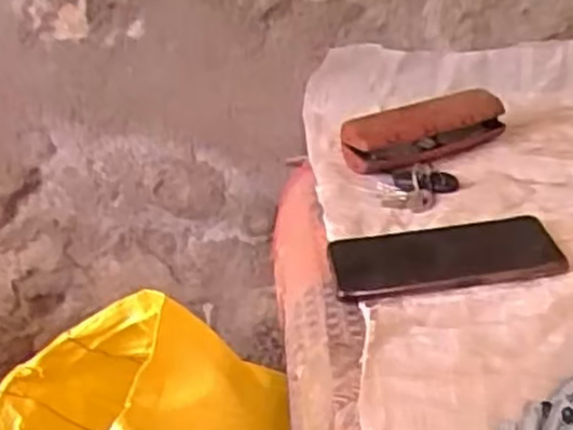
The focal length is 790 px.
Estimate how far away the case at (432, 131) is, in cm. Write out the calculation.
Edge pixels: (341, 152), (505, 111)
True size across the line of sight ≈ 16.1 cm
Apparent size = √((505 − 341)² + (152 − 111)²) = 169 px
Distance from the camera = focal length × true size ÷ apparent size = 790 × 16.1 ÷ 169 = 75.3 cm
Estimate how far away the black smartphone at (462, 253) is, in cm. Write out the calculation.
Edge pixels: (333, 276), (558, 246)
True size across the line of sight ≈ 16.9 cm
Apparent size = √((558 − 333)² + (276 − 246)²) = 227 px
Distance from the camera = focal length × true size ÷ apparent size = 790 × 16.9 ÷ 227 = 58.8 cm
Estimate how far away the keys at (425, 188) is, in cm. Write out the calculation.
Edge pixels: (381, 190), (459, 190)
True size across the line of sight ≈ 6.7 cm
Apparent size = 459 − 381 = 78 px
Distance from the camera = focal length × true size ÷ apparent size = 790 × 6.7 ÷ 78 = 67.9 cm
